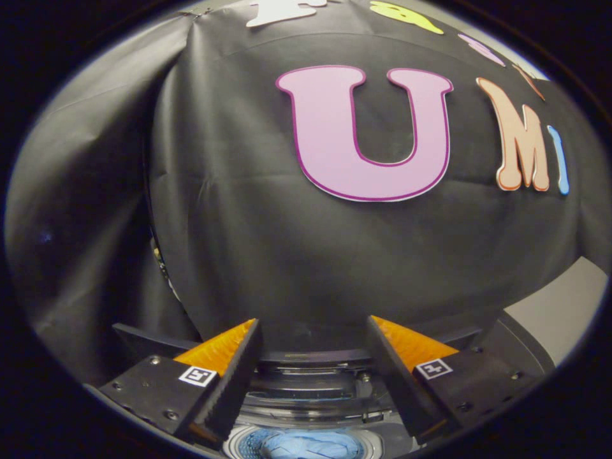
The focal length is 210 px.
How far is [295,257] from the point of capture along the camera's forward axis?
14.98 inches

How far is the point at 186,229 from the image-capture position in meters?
0.34

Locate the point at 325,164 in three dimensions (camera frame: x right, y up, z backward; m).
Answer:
(0.031, 0.125, -0.332)

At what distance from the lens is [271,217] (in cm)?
36.5

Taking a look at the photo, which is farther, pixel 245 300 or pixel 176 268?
pixel 245 300

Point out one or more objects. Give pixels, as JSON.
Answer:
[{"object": "pale grey panel", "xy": [559, 312]}, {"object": "washing machine", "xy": [310, 382]}]

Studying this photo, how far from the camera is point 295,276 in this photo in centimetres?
39.0

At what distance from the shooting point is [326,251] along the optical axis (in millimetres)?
373

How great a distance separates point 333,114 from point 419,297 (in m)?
0.44

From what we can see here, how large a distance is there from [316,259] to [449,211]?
0.28 m

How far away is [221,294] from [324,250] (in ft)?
0.80

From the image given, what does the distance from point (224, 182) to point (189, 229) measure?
11.8cm

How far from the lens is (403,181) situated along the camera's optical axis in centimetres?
32.2

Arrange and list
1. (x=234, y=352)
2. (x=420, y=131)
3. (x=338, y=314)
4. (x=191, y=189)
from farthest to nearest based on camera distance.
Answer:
1. (x=338, y=314)
2. (x=191, y=189)
3. (x=420, y=131)
4. (x=234, y=352)

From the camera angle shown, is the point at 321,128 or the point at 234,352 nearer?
the point at 234,352

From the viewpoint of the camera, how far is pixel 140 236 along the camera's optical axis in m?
0.28

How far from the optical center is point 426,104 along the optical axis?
0.842 ft

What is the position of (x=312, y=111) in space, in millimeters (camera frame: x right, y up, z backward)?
(7, 229, -301)
